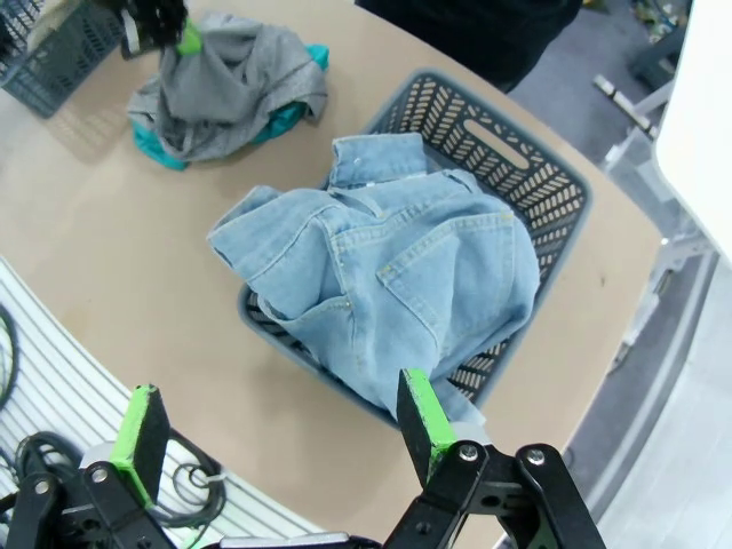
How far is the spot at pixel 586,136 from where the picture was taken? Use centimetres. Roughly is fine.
Its depth is about 151 cm.
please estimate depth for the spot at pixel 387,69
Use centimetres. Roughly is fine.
I'd say 50 cm.
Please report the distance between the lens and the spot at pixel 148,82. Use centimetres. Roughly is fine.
Maybe 43 cm.
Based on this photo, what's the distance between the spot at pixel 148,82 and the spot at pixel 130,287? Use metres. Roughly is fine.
It's about 0.26 m.
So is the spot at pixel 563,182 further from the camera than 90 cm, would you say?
no
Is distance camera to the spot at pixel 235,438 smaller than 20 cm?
no
